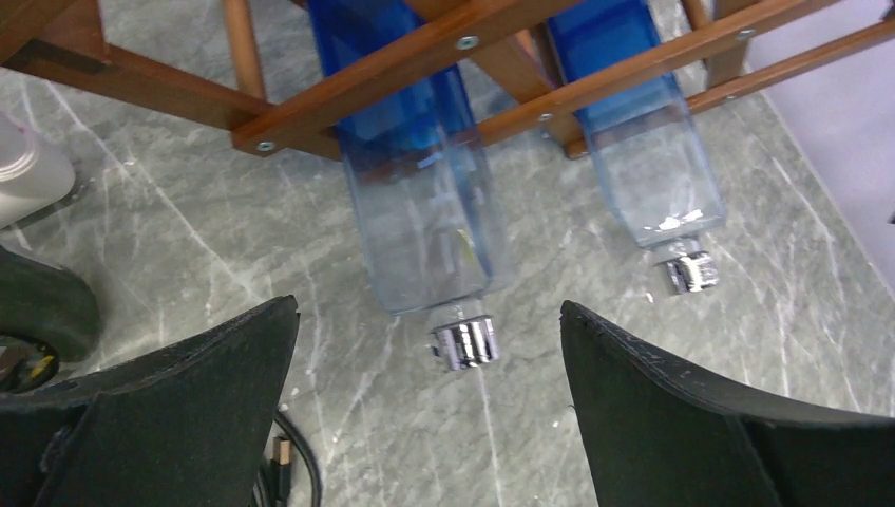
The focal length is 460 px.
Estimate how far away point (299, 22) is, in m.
0.32
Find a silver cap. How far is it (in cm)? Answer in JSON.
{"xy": [468, 342], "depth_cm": 22.1}
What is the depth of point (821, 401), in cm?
39.5
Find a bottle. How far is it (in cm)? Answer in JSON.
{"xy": [657, 180], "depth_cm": 27.0}
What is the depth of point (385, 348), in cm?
29.1
